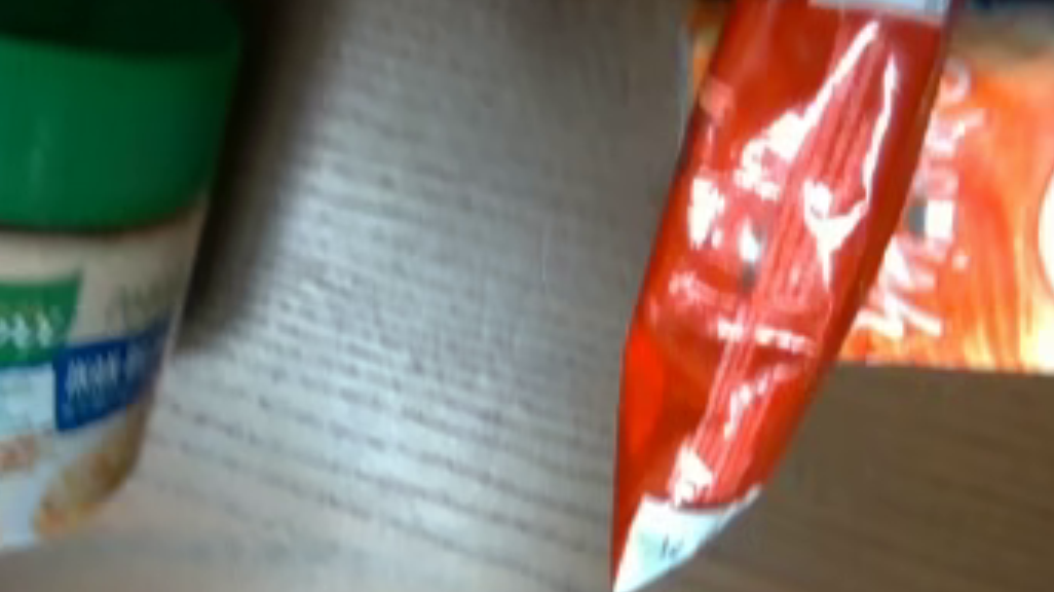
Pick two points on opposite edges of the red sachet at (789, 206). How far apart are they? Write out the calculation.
Actual size ≈ 2.9 cm
Endpoints: (674, 172), (887, 235)
Size in the image = √((887 - 674)² + (235 - 172)²) = 222 px
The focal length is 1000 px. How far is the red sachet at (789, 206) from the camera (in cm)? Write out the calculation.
Distance = focal length × actual size / size in the image = 1000 × 2.9 / 222 = 13.1 cm
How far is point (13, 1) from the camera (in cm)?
12.4
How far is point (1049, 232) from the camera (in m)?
0.137
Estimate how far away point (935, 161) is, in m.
0.136
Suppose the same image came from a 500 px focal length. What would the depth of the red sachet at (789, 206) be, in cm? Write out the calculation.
Distance = focal length × actual size / size in the image = 500 × 2.9 / 222 = 6.5 cm
